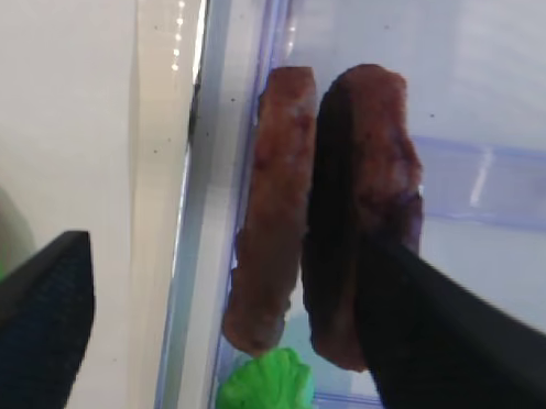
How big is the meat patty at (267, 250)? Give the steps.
True span ≈ 8.2 cm
Edges: (250, 353), (299, 67)
Apparent span = √((299 - 250)² + (353 - 67)²) = 290 px
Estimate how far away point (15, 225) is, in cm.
22.6
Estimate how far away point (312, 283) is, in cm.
16.2
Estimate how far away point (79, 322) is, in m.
0.112
